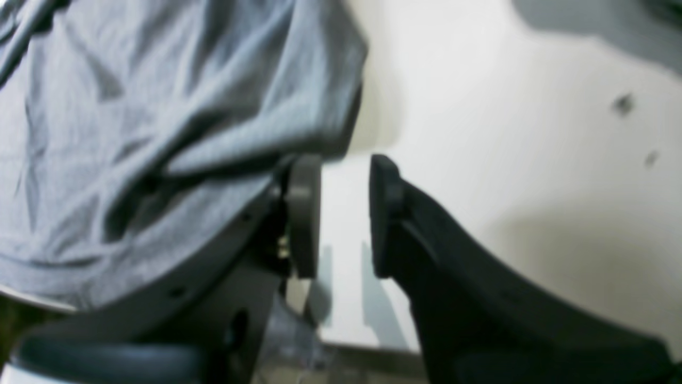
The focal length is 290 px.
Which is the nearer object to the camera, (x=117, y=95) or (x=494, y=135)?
(x=494, y=135)

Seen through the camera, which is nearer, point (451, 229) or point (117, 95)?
point (451, 229)

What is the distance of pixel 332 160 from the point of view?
0.194m

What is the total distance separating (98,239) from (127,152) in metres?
0.078

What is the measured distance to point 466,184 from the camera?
0.174 m

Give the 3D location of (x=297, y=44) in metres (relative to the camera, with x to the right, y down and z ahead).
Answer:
(-0.028, -0.092, 0.182)

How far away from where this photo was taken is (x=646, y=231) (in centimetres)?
15.4

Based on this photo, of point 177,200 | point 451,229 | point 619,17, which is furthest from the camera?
point 177,200

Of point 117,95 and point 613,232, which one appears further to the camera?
point 117,95

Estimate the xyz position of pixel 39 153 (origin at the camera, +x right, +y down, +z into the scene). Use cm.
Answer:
(-28.3, -3.7, 26.9)

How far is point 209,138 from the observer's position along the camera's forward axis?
8.23 inches

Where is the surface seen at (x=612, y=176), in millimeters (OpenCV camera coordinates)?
(148, -9, 157)

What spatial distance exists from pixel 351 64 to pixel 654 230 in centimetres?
19.2

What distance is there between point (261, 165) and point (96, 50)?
0.188m

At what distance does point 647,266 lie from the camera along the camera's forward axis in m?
0.154

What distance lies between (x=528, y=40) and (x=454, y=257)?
0.539 feet

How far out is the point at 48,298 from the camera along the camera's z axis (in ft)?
0.855

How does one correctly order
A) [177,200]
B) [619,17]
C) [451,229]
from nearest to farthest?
[451,229]
[619,17]
[177,200]

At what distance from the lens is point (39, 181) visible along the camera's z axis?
0.266 metres

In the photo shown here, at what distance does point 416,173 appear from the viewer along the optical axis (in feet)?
0.594

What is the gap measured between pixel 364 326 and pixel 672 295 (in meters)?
0.169

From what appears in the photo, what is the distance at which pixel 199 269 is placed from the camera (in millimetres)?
64

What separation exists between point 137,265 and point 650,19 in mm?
375
